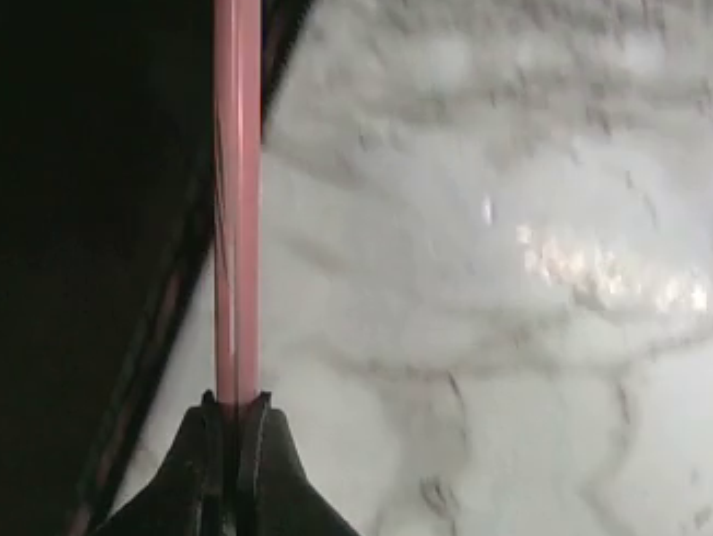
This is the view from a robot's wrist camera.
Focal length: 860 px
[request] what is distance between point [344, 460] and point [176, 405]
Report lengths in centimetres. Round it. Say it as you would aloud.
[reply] five centimetres
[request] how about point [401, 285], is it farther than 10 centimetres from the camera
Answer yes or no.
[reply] yes
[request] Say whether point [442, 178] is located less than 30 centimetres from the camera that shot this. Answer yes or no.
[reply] yes
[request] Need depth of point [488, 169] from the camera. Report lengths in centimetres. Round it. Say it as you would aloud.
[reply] twenty centimetres
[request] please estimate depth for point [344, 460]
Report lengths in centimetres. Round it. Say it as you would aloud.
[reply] twenty-three centimetres
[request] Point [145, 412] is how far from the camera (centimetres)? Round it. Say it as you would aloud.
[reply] twenty-three centimetres
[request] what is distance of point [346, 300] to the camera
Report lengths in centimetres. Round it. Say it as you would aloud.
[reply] twenty-two centimetres
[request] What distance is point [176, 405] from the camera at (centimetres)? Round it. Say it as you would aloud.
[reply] twenty-three centimetres
